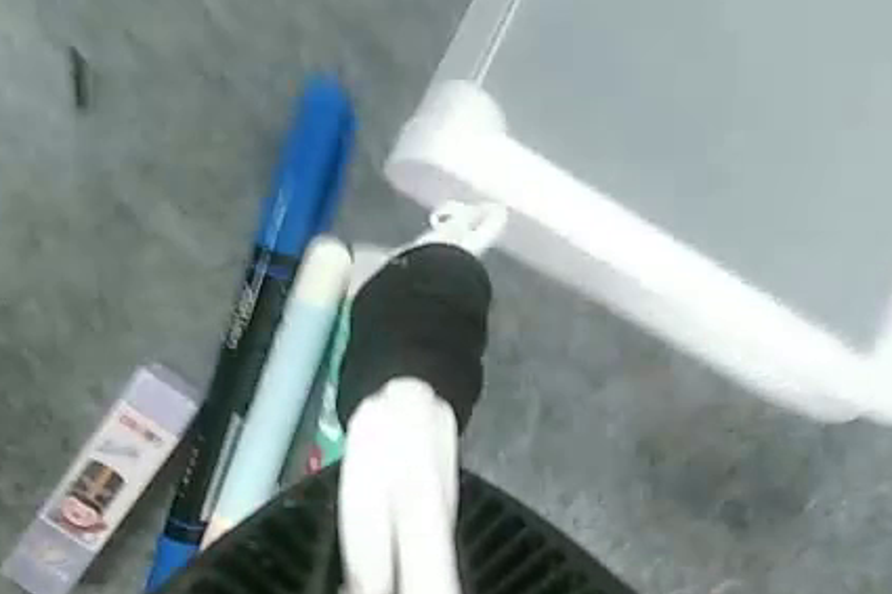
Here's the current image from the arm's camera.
<question>Looking at the small packet @ column 139, row 433, how wide is it? (Unit: mm) Roughly is fine.</question>
<answer>Around 16 mm, I'd say.</answer>
<question>What's the real length of the small packet @ column 139, row 433, longest dimension? (Unit: mm) Roughly is fine.</question>
<answer>59 mm end to end.</answer>
<question>Let me check the distance from the small packet @ column 139, row 433 to the blue pen @ column 307, row 187. (Unit: mm) Roughly is fine.</question>
<answer>Roughly 67 mm in a straight line.</answer>
